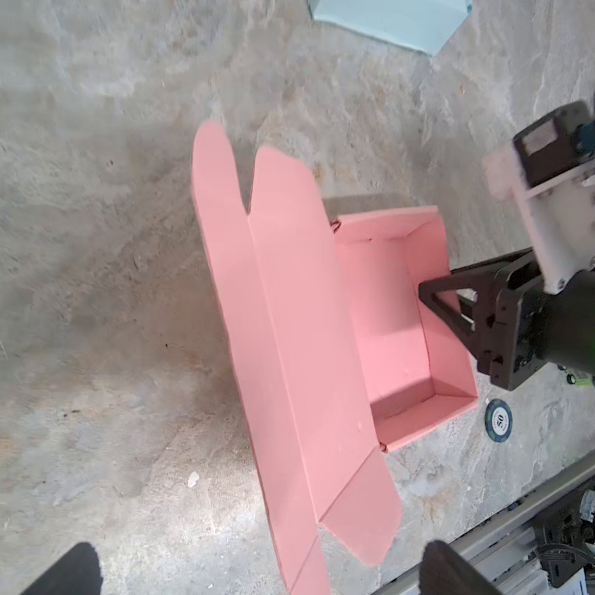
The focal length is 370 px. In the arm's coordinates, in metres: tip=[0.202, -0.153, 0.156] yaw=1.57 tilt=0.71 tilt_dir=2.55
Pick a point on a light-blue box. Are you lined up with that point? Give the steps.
Light-blue box: pixel (415, 22)
Spot straight below the gripper: (147, 462)
Gap right in the picture ≈ 0.219 m
Gap up in the picture ≈ 0.350 m
Picture right, in the arm's axes = (cos(yaw), sin(yaw)) = (cos(1.57), sin(1.57)) = (0.001, 1.000)
Picture up, in the arm's axes = (-sin(yaw), cos(yaw)) = (-1.000, 0.001)
Move = gap right · picture right + gap up · picture up = 0.219 · (0.001, 1.000) + 0.350 · (-1.000, 0.001) = (-0.350, 0.219) m
Goal = tip + move = (0.202, -0.153) + (-0.350, 0.219) = (-0.148, 0.066) m
Length of the move = √((-0.350)² + 0.219²) = 0.413 m
Lined up (within 0.02 m)? 0.413 ≥ 0.02, so no
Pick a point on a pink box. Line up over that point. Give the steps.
Pink box: pixel (374, 353)
Spot straight below the gripper: (147, 462)
Gap right in the picture ≈ 0.184 m
Gap up in the picture ≈ 0.070 m
Picture right, in the arm's axes = (cos(yaw), sin(yaw)) = (cos(1.57), sin(1.57)) = (0.001, 1.000)
Picture up, in the arm's axes = (-sin(yaw), cos(yaw)) = (-1.000, 0.001)
Move = gap right · picture right + gap up · picture up = 0.184 · (0.001, 1.000) + 0.070 · (-1.000, 0.001) = (-0.070, 0.184) m
Goal = tip + move = (0.202, -0.153) + (-0.070, 0.184) = (0.132, 0.031) m
Length of the move = √((-0.070)² + 0.184²) = 0.197 m
Lined up to begin with (within 0.02 m)? 0.197 ≥ 0.02, so no
